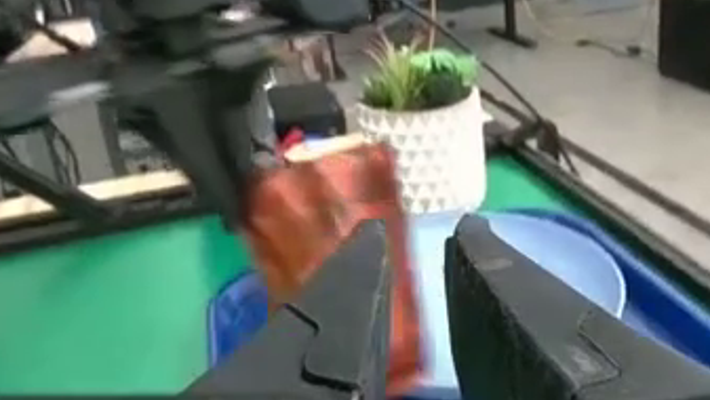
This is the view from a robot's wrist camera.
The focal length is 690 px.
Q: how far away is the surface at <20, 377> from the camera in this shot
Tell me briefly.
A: 577 mm from the camera.
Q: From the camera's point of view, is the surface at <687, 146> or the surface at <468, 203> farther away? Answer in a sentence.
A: The farther one is the surface at <687, 146>.
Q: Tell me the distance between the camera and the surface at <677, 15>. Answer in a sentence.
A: I'd say 3298 mm.
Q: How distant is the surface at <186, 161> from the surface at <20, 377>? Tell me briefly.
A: Just about 365 mm.
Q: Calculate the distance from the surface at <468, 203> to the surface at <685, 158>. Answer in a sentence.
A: It's about 2170 mm.
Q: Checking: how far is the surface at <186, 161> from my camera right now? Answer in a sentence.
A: Its depth is about 317 mm.
